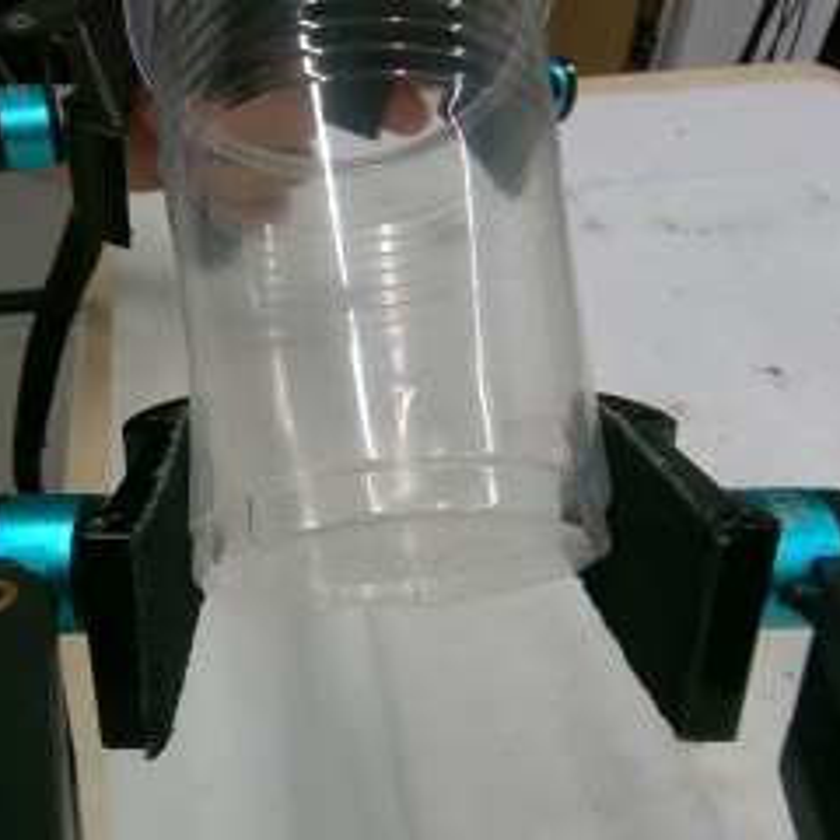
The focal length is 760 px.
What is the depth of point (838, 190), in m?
0.413
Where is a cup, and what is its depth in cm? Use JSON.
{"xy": [400, 481], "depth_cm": 8.0}
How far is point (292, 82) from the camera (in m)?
0.087
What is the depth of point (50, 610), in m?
0.069
